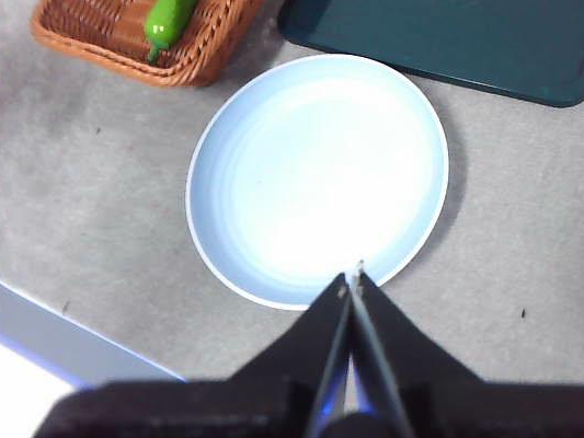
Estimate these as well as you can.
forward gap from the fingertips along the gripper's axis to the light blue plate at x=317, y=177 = 255 mm
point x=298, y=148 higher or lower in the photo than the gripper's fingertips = higher
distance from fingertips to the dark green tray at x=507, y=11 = 335 mm
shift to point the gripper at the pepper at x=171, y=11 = left 156 mm, up 61 mm
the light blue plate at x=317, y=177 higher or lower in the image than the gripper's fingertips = higher
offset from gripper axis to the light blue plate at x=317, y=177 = left 27 mm, down 57 mm
